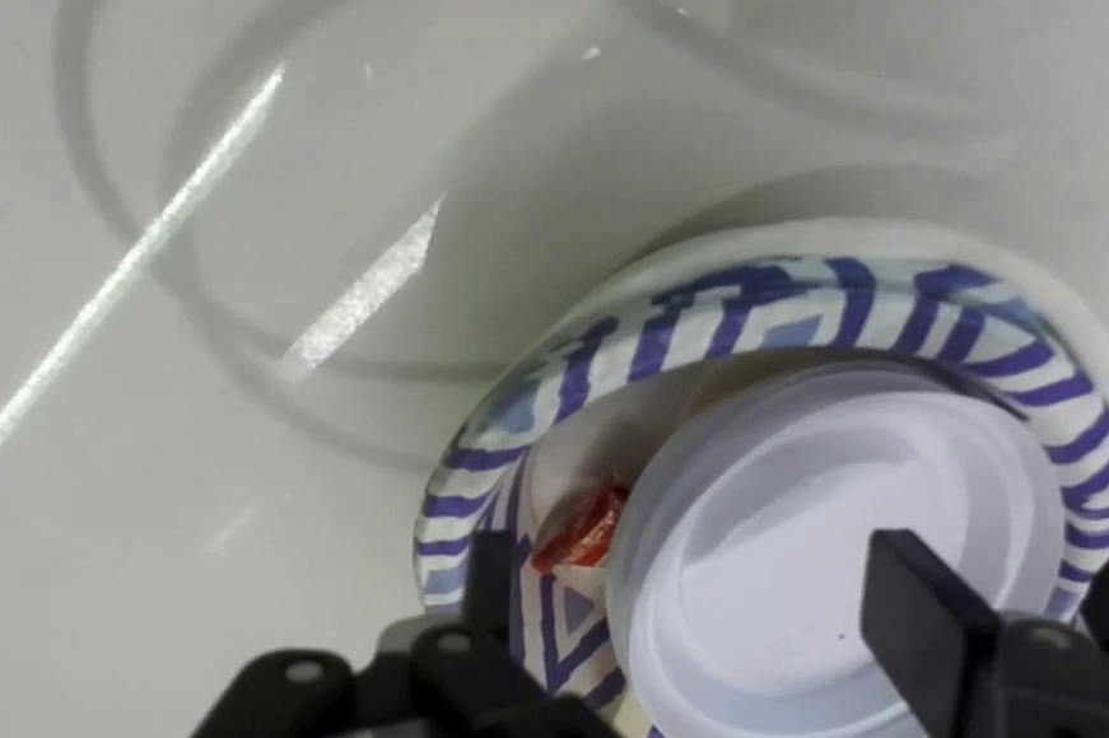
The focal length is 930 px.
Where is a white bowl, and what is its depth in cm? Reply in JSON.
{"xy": [787, 559], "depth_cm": 20.2}
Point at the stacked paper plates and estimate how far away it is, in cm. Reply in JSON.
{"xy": [760, 309], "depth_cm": 15.4}
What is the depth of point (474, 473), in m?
0.186
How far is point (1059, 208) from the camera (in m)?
0.220
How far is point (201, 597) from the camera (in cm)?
29.0
